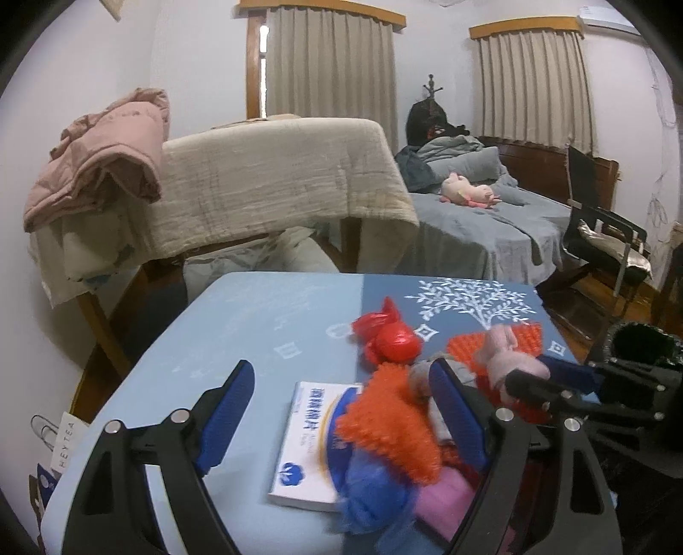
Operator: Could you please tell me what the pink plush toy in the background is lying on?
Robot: The bed
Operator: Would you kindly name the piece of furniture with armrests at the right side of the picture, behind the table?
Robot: Chair
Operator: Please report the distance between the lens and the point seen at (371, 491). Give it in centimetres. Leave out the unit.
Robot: 11.0
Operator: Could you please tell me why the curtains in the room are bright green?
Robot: The curtains are actually beige or grey, not bright green.
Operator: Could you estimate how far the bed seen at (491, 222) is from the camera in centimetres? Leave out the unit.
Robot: 88.3
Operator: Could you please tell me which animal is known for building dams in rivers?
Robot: The beaver
